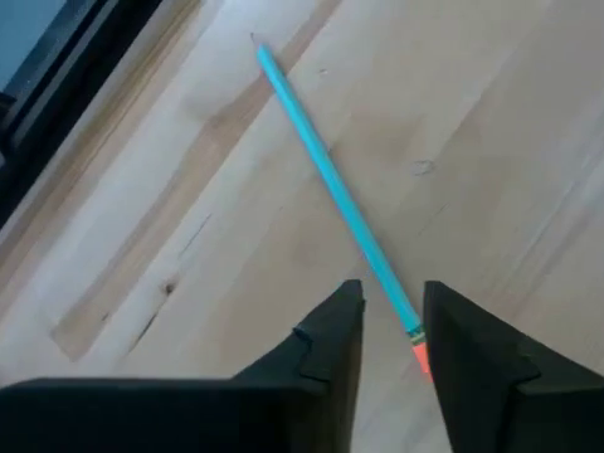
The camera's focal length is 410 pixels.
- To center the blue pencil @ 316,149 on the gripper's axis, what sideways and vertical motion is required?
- The gripper should go 3.2 cm left and 2.6 cm up.
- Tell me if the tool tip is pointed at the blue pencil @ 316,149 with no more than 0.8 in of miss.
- No
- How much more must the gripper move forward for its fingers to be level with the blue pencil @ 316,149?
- 9.5 cm or so.
